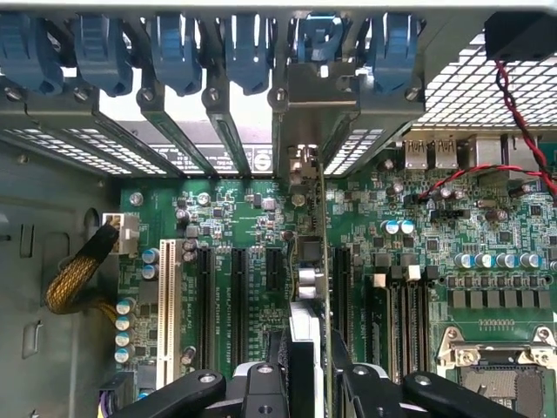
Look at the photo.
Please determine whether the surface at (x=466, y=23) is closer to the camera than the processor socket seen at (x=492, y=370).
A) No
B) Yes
B
